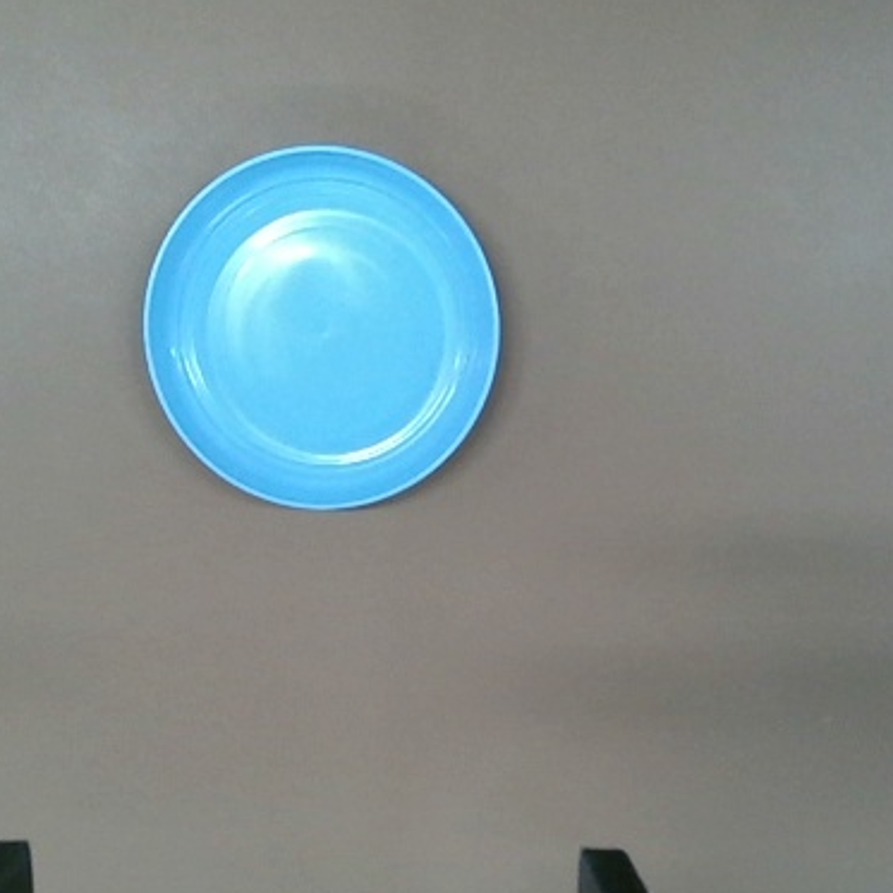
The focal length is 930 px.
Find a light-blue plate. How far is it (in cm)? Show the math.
Pixel: (324, 326)
Edges: (323, 147), (323, 508)
Size in pixels = 508 - 147 = 361 px
Physical size ≈ 20.0 cm
Distance from the camera = focal length * physical size / size in pixels = 930 * 20.0 / 361 = 51.5 cm
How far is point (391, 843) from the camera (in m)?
0.61
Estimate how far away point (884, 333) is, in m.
0.52
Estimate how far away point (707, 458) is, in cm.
53.9
